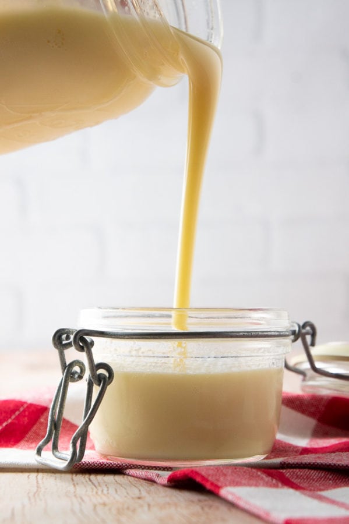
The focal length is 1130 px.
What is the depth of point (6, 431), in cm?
58.3
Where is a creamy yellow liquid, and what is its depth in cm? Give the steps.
Position in the image: (188, 415)
Edges: (92, 424), (279, 410)
Apparent size = √((279 - 92)² + (424 - 410)²) = 188 px
True size ≈ 8.5 cm
Depth = focal length · true size / apparent size = 1130 · 8.5 / 188 = 51.1 cm
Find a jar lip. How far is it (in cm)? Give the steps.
Position in the image: (184, 314)
Edges: (80, 318), (289, 321)
Apparent size = √((289 - 80)² + (321 - 318)²) = 209 px
True size ≈ 9.7 cm
Depth = focal length · true size / apparent size = 1130 · 9.7 / 209 = 52.4 cm
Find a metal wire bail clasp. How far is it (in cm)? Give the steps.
Position in the image: (61, 395)
Edges: (60, 468), (84, 337)
Apparent size = √((84 - 60)² + (468 - 337)²) = 133 px
True size ≈ 6.0 cm
Depth = focal length · true size / apparent size = 1130 · 6.0 / 133 = 51.0 cm
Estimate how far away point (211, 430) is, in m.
0.513
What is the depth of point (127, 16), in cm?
55.4
